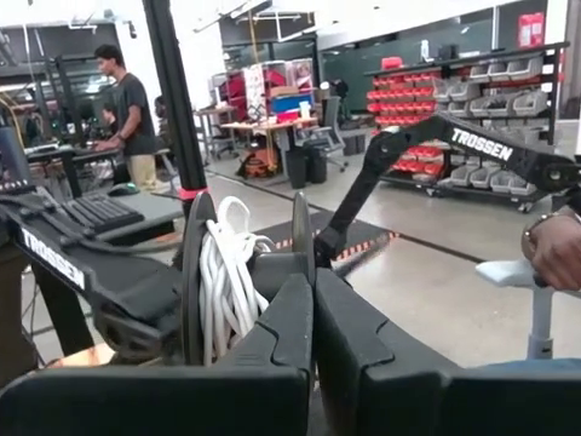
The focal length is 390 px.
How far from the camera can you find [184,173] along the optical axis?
0.658 metres

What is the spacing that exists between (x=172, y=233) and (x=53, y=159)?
262.9cm

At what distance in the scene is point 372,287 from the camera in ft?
7.754

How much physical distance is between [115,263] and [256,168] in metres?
5.060

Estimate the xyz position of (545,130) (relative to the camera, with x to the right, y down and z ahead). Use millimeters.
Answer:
(1901, -655, 2977)

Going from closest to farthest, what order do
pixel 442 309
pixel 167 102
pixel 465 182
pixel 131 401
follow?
pixel 131 401 < pixel 167 102 < pixel 442 309 < pixel 465 182

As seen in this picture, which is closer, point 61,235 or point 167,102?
point 61,235

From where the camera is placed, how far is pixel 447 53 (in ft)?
11.404

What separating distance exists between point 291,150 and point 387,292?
2914 millimetres

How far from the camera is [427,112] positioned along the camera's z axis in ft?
11.818

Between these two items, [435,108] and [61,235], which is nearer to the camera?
[61,235]

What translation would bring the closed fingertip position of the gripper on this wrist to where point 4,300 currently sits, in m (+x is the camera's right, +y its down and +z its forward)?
(-0.368, 0.085, 0.368)

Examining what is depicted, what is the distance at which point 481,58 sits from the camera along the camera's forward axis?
315.3 cm

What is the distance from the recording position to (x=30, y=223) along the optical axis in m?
0.365

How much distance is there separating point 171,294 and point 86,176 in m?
3.606

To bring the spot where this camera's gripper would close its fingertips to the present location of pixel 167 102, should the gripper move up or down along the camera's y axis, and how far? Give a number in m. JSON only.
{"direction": "up", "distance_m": 0.206}

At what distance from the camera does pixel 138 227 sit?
1.064 meters

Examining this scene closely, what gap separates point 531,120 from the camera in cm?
301.8

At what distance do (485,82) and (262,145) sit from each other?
2.948 metres

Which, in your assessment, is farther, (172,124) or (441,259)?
(441,259)

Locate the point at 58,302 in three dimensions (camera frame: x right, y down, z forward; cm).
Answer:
(-61.1, 22.1, 100.2)

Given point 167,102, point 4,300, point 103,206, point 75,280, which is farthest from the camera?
point 103,206

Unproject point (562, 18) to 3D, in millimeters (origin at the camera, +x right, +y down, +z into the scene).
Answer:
(2067, -1517, 3044)

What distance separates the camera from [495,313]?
1961mm

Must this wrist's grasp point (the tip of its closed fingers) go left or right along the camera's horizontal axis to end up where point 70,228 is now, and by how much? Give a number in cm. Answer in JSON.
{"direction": "left", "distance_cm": 22.1}

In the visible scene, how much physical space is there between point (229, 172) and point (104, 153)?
2.628 m

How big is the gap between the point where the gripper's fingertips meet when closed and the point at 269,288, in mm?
17
